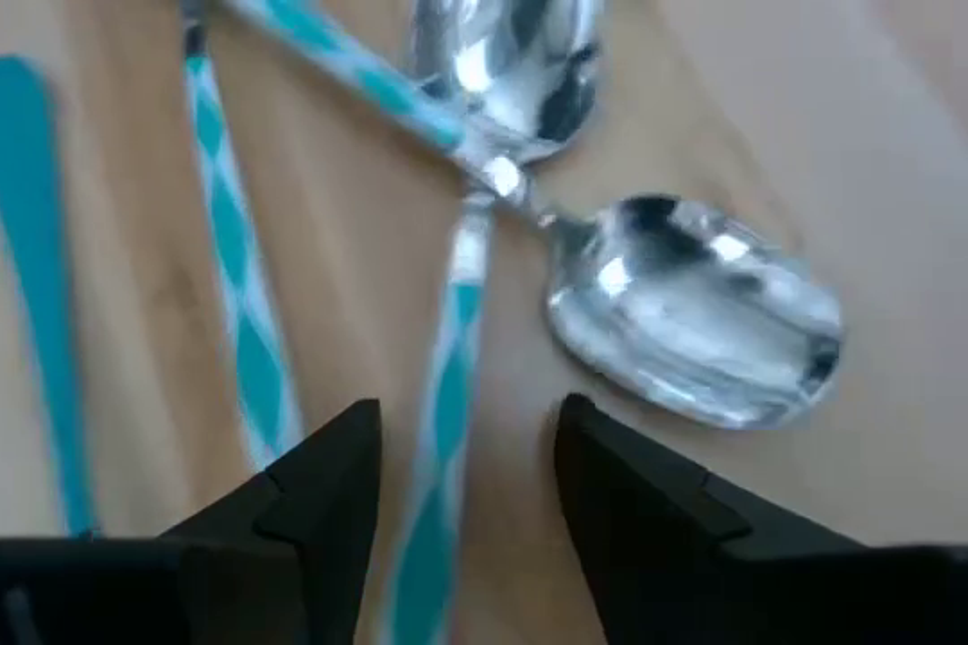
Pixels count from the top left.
Horizontally, the spoon near 689,312 is offset from the gripper to the right.
Right now, the striped handle near 267,396 is 3.8 cm from the gripper tips.
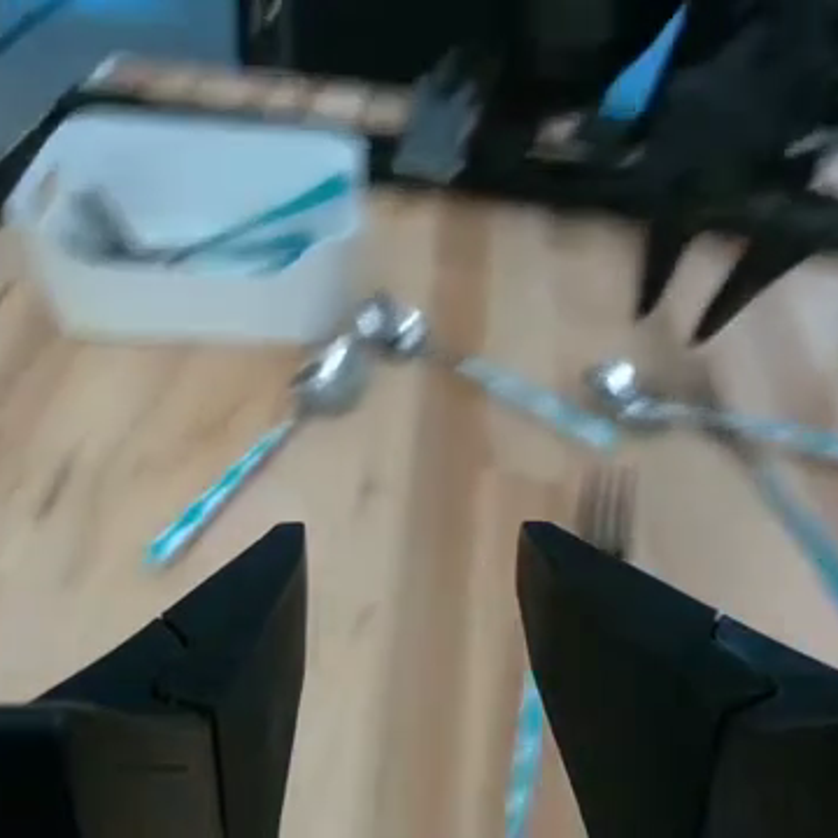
Horizontally, the teal-and-white handle near 185,531 is offset from the gripper to the left.
Right now, the teal handle near 329,189 is 42.1 cm from the gripper tips.
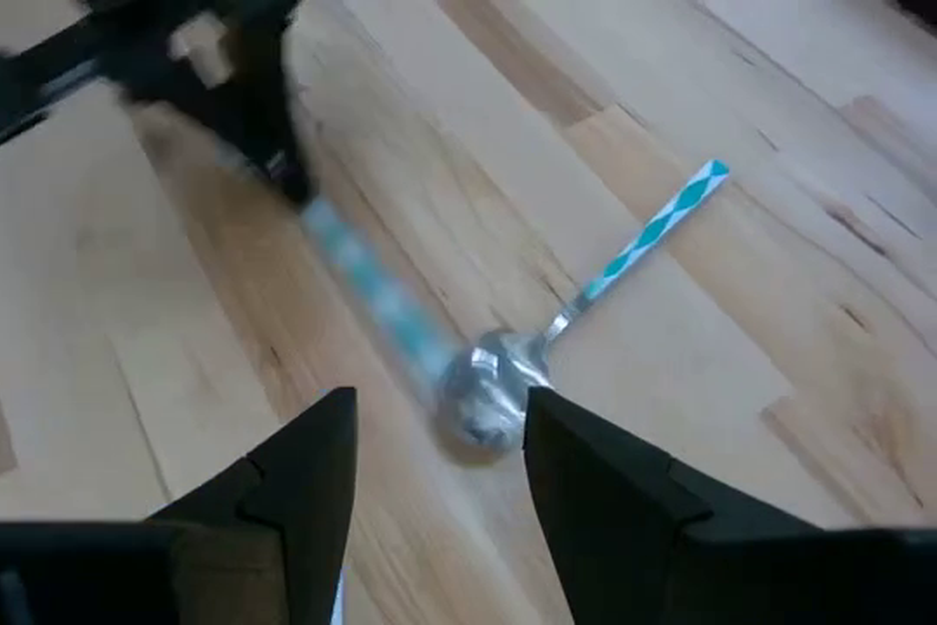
Horizontally, the handle near 712,174 is offset from the gripper to the right.
